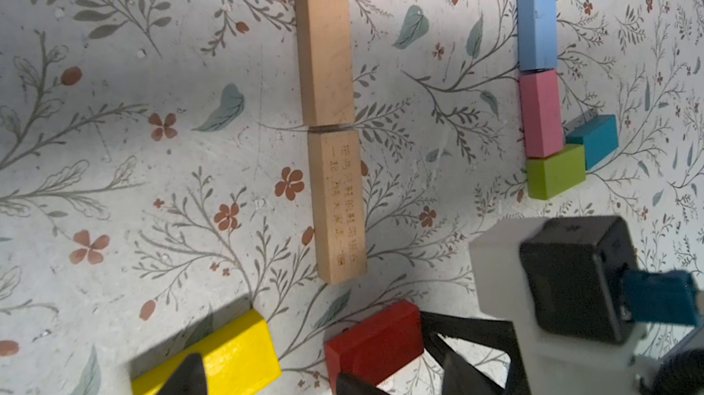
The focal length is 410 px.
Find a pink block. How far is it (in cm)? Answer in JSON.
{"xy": [540, 112], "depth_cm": 30.4}
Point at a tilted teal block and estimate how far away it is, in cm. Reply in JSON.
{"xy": [594, 140], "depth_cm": 34.8}
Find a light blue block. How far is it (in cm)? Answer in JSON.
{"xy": [537, 26], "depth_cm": 29.9}
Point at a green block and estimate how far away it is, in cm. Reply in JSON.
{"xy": [555, 171], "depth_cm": 31.7}
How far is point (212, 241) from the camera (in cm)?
19.0
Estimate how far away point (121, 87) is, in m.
0.17
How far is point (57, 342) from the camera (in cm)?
15.9
